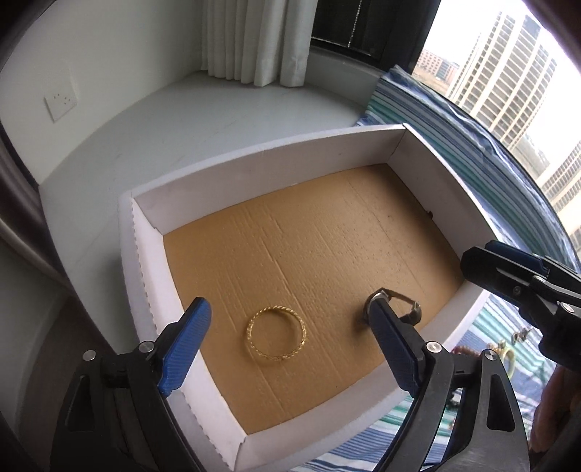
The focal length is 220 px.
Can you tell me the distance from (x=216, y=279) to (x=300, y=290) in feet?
0.35

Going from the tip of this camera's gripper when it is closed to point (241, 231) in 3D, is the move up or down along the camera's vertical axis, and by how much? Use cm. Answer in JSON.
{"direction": "up", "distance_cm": 4.8}

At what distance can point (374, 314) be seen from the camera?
0.352 ft

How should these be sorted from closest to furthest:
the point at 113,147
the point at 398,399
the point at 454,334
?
the point at 398,399 < the point at 454,334 < the point at 113,147

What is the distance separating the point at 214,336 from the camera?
9.44 inches

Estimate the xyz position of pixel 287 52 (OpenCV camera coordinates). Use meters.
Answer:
(-0.002, -0.525, 0.462)

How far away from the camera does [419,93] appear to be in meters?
0.44

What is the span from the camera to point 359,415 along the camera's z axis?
0.13m

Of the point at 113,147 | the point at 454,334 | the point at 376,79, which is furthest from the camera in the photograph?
the point at 376,79

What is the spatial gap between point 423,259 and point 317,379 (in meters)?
0.25

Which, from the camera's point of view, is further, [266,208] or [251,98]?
[251,98]

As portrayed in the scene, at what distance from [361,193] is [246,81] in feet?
1.62

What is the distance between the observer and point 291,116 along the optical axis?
0.48 m

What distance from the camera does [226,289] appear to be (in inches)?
10.57

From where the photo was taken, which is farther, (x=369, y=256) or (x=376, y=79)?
(x=376, y=79)

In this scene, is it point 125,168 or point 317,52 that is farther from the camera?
point 317,52

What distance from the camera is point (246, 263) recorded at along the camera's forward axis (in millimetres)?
287

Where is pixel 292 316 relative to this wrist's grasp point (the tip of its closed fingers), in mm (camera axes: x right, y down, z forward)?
(5, 57, 130)

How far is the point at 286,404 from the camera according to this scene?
0.21 metres

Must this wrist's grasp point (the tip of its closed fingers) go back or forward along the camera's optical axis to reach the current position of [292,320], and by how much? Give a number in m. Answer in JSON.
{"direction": "forward", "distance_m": 0.128}

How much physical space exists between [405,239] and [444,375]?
1.060 ft

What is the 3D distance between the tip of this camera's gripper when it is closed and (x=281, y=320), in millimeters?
141

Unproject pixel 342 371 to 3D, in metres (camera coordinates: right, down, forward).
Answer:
(0.065, 0.159, 0.233)

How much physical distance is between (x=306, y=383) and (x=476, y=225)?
1.175 ft

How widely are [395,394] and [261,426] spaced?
156 millimetres

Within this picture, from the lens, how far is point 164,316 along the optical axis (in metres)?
0.18

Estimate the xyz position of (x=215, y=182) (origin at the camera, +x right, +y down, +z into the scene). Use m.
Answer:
(-0.091, -0.073, 0.263)
